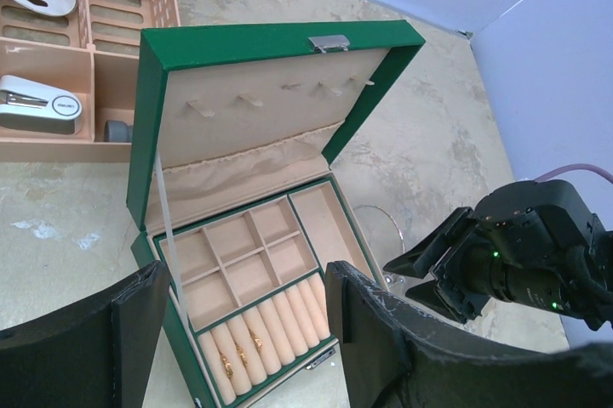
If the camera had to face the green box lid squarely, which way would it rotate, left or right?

left

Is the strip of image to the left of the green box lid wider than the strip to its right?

no

